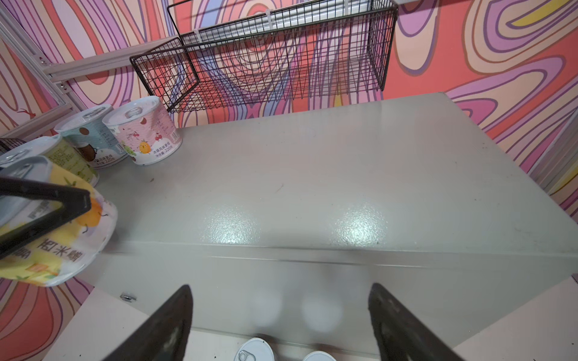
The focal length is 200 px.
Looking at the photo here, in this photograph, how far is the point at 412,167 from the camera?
18.0 cm

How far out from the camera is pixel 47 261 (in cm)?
14.2

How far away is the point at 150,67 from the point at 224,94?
19.4 centimetres

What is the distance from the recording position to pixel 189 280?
0.237 meters

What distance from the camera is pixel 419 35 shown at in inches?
14.81

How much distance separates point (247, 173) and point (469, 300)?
0.733ft

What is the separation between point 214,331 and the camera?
1.424ft

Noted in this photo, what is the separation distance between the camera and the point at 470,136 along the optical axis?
19.2 centimetres

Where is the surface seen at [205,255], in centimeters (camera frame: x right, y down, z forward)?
(-6.4, 6.4, 18.3)

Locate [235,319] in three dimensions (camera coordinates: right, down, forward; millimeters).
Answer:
(-69, 215, 334)

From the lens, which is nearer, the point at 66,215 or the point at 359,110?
the point at 66,215

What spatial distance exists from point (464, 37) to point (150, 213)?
1.858ft

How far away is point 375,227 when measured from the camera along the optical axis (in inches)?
5.84

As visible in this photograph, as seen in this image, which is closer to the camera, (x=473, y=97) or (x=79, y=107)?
(x=473, y=97)

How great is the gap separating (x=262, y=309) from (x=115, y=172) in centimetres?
27.6

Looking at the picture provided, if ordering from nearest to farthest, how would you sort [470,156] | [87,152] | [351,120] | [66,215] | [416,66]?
[66,215]
[470,156]
[351,120]
[87,152]
[416,66]

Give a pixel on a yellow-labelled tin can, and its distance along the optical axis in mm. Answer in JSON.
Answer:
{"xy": [71, 238], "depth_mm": 149}

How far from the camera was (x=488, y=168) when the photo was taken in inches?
6.37
